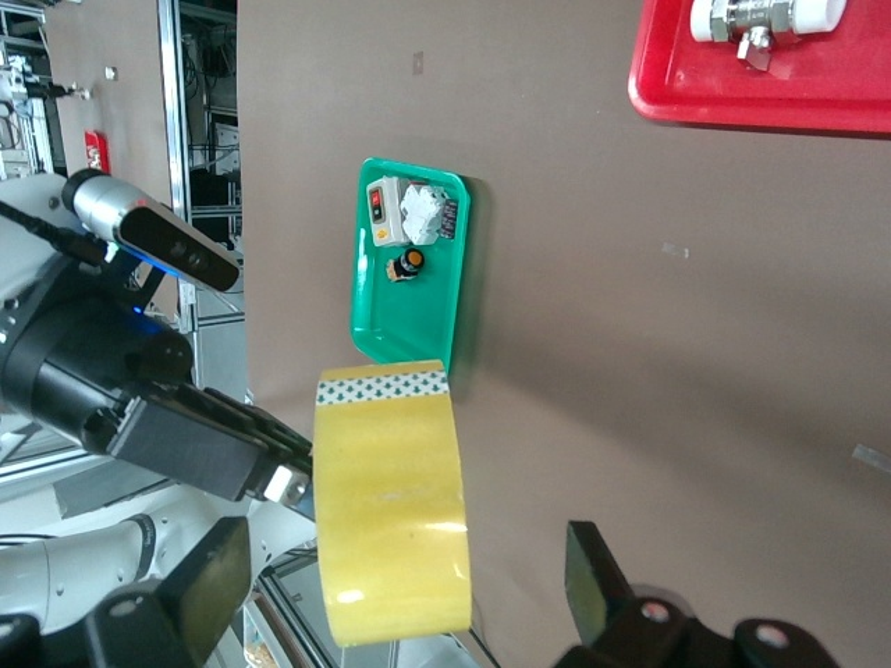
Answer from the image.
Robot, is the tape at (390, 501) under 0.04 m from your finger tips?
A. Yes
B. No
A
